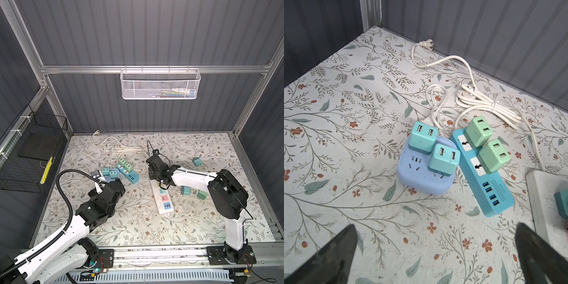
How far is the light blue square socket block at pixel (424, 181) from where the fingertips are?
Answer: Approximately 161 millimeters.
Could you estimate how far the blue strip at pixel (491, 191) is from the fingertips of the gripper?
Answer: Roughly 203 millimeters.
